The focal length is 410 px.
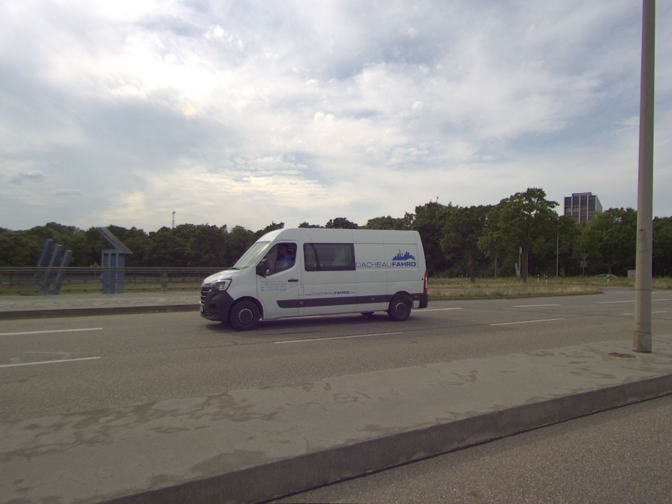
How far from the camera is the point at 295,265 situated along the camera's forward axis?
9.80m

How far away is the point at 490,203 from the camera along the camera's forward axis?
59456 mm

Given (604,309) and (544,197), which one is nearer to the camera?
(604,309)

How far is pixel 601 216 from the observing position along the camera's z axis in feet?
249

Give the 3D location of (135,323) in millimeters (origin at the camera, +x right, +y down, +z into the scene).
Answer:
(-5042, 1719, 10179)

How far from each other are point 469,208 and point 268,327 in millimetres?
54286

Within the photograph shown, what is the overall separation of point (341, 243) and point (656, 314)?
9481 mm

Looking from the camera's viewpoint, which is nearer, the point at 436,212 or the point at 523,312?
the point at 523,312

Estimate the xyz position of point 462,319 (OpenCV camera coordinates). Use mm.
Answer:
(3318, 1724, 11061)

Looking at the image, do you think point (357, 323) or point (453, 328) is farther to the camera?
point (357, 323)

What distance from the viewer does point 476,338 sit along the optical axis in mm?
8127

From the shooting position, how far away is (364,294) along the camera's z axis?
35.3 ft

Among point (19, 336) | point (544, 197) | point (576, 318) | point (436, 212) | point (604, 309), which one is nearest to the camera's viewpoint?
point (19, 336)

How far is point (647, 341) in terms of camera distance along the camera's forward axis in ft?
22.2

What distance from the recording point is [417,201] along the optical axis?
69705mm

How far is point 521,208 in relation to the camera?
4568cm

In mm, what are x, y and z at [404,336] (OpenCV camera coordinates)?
(1373, 1631, 8375)

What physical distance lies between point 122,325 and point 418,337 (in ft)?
22.5

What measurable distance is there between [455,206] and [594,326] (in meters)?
52.6

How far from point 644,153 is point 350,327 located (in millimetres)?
6136

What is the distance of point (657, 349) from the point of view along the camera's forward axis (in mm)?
6150

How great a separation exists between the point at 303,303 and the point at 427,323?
3.11 meters

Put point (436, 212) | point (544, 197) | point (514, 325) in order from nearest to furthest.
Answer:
1. point (514, 325)
2. point (544, 197)
3. point (436, 212)
